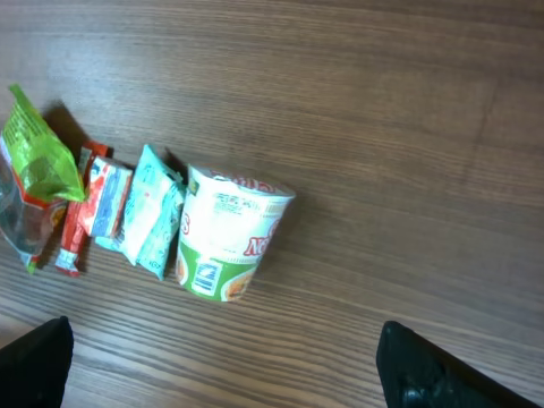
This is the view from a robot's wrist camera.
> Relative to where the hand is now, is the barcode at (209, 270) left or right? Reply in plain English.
The barcode at (209, 270)? left.
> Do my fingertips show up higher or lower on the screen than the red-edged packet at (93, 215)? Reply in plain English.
The fingertips are lower in the picture.
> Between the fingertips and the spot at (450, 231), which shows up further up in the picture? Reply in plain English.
The spot at (450, 231) is further up in the picture.
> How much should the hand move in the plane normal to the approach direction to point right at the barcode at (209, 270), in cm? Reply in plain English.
Go 1 centimeter left and 11 centimeters down.
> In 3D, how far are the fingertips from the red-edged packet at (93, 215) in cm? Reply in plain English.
About 29 centimeters.
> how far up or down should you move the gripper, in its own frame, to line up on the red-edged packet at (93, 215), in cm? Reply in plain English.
Go 9 centimeters down.
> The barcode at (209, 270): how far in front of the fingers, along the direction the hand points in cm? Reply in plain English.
It's 18 centimeters.
